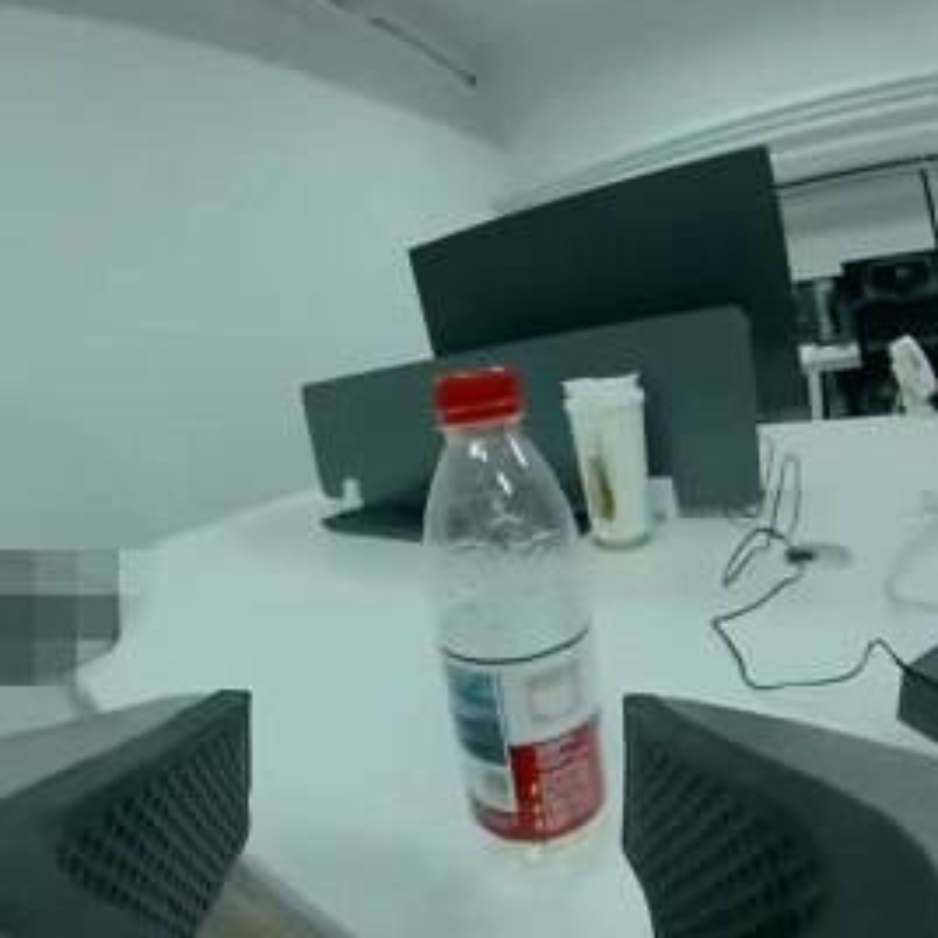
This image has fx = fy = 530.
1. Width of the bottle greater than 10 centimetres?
no
